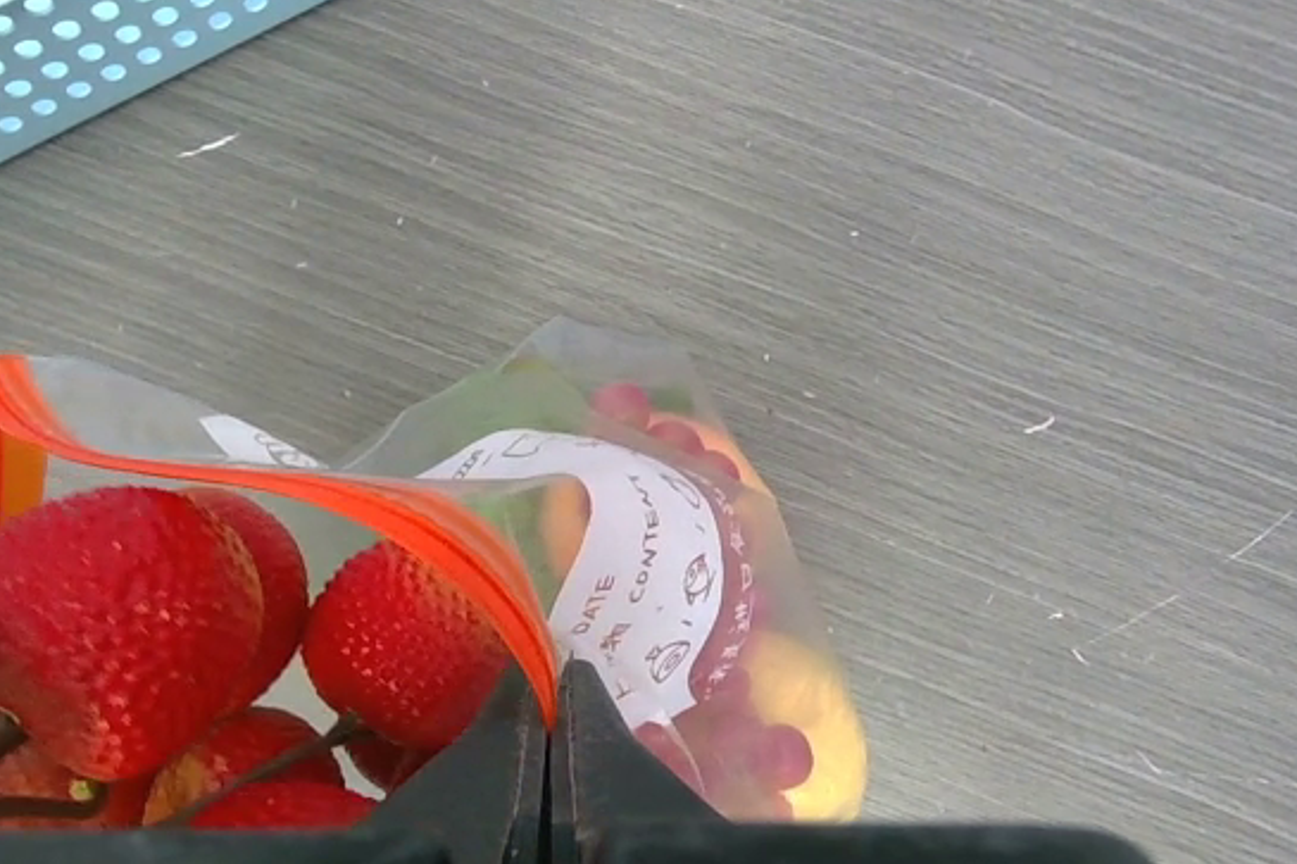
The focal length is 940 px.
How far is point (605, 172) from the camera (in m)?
0.362
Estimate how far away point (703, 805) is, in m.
0.088
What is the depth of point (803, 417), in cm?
35.9
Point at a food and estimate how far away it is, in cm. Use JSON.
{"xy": [103, 620], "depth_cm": 11.7}
